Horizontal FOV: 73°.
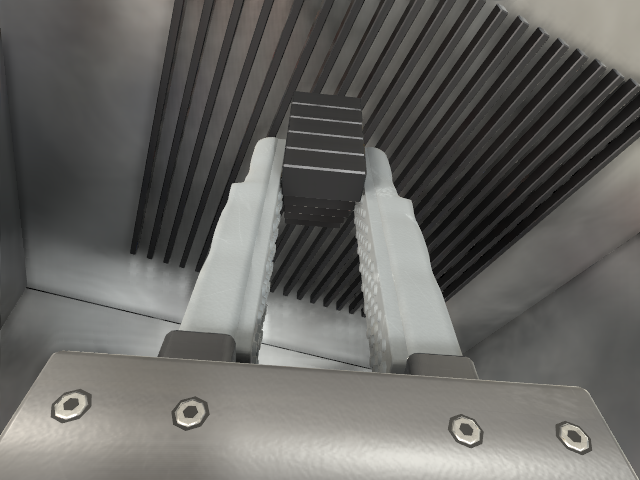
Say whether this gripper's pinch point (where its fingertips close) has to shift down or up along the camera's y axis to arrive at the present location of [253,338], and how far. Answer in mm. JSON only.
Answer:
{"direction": "down", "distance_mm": 49}

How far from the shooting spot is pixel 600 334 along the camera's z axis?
11.68 inches

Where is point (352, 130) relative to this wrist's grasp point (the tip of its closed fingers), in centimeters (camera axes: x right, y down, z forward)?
(1.1, -0.6, -2.4)

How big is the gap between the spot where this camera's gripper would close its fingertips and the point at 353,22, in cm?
7.2

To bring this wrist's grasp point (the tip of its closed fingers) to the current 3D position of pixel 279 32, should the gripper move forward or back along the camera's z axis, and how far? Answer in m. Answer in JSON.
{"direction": "forward", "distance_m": 0.036}

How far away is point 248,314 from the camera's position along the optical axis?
0.282ft

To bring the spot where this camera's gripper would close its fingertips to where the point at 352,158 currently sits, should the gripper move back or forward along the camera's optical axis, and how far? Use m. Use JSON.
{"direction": "back", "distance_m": 0.034}

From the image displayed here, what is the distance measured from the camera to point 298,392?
0.198ft

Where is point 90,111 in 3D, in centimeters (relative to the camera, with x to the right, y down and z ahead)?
(-12.6, -7.0, 23.5)

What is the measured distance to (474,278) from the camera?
33.4 centimetres

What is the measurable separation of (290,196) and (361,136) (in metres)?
0.03

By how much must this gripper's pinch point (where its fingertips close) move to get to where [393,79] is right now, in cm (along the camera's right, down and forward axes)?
(3.7, -5.1, 5.0)

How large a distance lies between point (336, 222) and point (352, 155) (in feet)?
0.17

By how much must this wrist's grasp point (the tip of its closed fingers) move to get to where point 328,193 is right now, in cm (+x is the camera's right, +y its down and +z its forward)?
(0.3, 1.5, -3.3)

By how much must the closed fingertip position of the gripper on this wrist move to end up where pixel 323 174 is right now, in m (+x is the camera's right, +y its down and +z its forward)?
(0.001, 0.010, -0.038)

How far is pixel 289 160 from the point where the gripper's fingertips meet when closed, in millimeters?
40

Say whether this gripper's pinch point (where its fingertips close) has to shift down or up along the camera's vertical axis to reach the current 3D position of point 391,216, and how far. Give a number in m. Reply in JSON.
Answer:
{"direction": "down", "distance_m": 0.023}

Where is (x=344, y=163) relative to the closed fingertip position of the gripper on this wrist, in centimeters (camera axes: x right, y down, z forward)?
(0.7, 0.7, -3.7)

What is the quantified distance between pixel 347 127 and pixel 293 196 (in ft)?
0.10

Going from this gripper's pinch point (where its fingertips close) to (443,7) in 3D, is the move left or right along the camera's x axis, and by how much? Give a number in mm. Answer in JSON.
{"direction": "right", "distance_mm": 53}
